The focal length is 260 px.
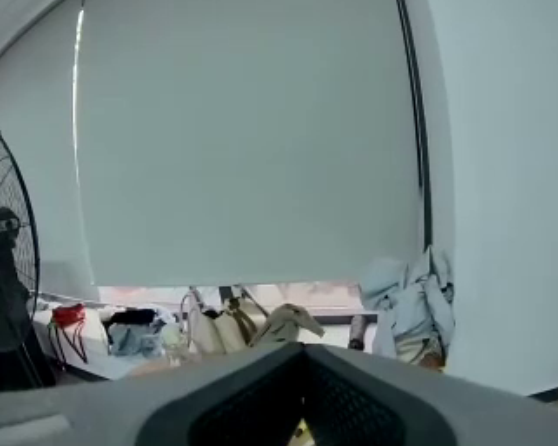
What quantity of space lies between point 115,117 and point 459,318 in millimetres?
1689

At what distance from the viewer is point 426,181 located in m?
0.914

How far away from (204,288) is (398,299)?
2.914 ft

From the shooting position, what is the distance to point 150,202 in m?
1.181

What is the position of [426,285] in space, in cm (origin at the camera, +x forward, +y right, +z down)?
(72.7, 45.5, 19.9)

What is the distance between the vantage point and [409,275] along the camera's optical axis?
78.8cm

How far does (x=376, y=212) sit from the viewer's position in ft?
3.271

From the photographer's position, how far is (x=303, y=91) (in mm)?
958

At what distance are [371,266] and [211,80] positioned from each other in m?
0.987

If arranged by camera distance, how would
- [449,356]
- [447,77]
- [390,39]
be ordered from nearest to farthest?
[447,77] → [449,356] → [390,39]

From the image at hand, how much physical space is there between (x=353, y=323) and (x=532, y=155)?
0.933 meters

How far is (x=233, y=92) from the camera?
1.012 metres

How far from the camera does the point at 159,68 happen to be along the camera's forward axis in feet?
3.460

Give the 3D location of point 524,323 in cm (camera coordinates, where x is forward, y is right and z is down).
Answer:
(67.7, 86.8, 37.5)

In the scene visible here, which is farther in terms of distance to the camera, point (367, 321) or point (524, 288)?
point (367, 321)

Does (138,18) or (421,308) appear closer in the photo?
(421,308)

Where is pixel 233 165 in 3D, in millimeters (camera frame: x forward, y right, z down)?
(1070, -189, -236)

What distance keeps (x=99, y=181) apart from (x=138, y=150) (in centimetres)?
30.1

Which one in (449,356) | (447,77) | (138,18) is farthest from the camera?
(138,18)

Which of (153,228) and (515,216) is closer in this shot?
(515,216)

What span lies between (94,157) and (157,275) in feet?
2.257

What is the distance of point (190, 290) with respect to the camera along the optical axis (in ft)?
3.864

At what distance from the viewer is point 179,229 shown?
1177 millimetres
